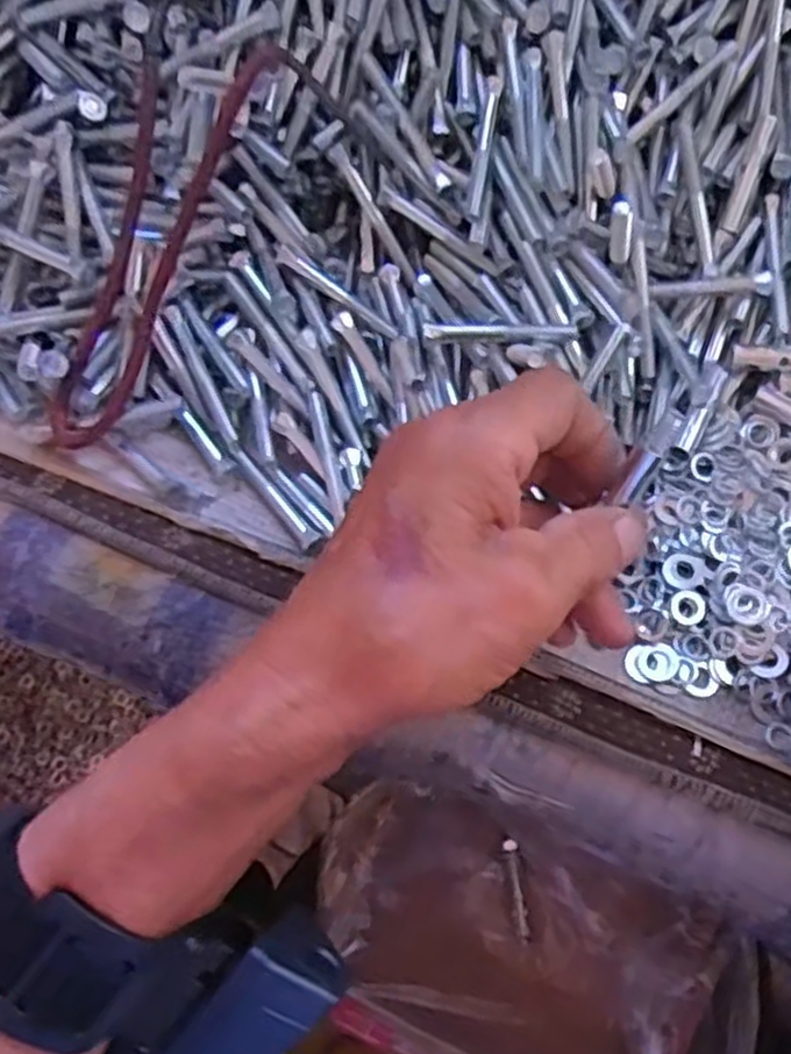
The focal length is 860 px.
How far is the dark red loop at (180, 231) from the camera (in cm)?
32.2
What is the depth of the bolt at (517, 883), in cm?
48.4
